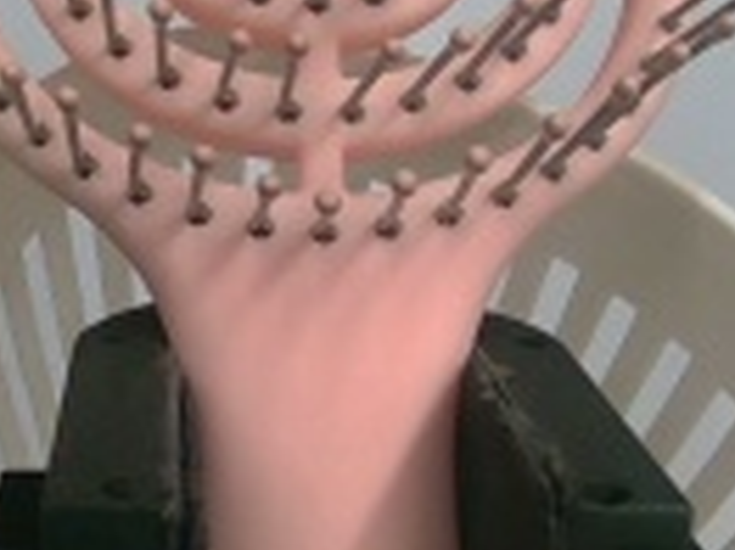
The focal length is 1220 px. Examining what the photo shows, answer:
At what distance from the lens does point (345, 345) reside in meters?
0.082

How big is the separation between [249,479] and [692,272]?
0.055m

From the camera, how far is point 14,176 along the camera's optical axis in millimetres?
137

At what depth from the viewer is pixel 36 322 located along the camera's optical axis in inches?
6.14

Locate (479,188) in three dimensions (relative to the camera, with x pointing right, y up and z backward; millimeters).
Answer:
(7, 6, -85)

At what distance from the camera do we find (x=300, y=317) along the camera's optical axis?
82 millimetres

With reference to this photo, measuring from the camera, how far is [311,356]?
0.267 feet

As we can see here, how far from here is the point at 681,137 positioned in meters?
0.287

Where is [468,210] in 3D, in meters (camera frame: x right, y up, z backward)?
(0.007, 0.004, -0.085)

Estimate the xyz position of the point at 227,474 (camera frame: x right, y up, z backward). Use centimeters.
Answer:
(-1.0, -1.4, -8.3)

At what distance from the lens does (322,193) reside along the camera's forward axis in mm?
82

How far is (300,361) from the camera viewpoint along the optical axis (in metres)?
0.081

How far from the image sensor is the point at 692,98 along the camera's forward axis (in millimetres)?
295
